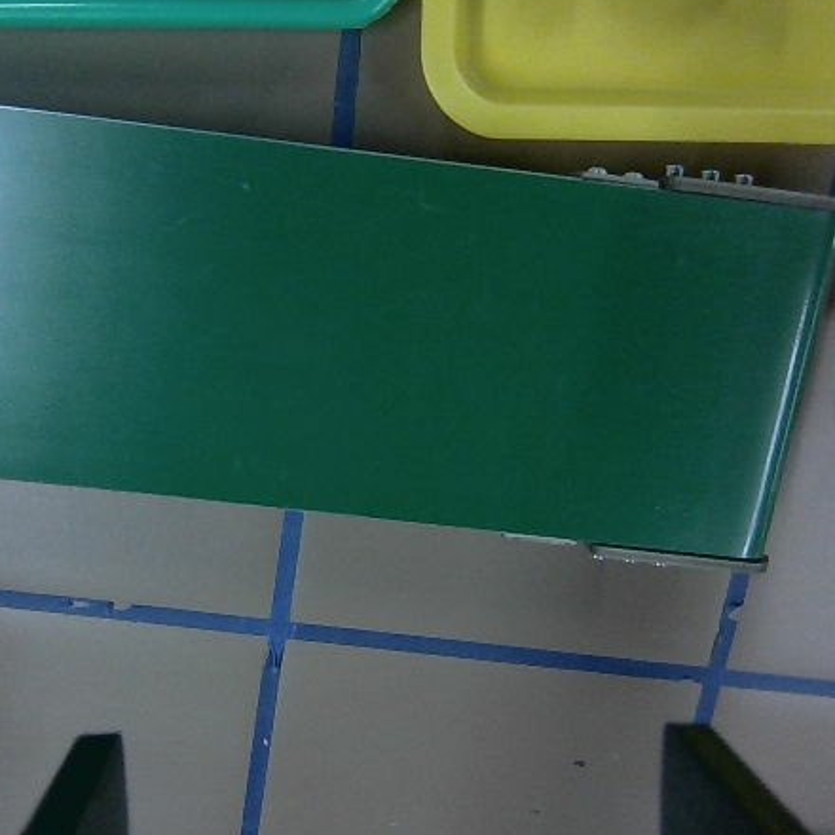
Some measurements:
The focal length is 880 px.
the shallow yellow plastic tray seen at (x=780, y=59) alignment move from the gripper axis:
right: 7.7 inches, up: 7.8 inches
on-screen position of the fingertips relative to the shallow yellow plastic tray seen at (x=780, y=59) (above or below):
below
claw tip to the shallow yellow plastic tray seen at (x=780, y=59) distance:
15.1 inches
